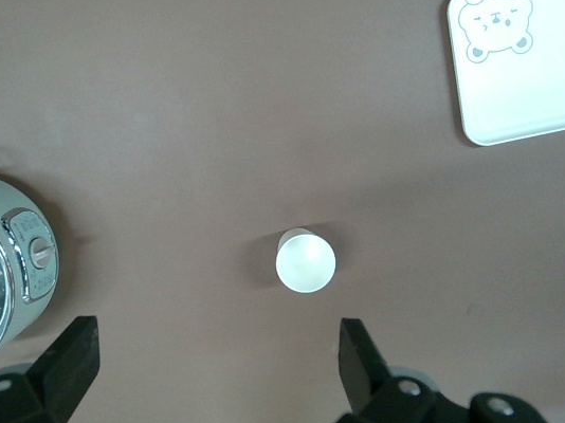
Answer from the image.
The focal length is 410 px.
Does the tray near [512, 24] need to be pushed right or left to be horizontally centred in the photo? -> left
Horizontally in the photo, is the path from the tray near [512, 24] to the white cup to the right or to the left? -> left
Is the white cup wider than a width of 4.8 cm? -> Yes
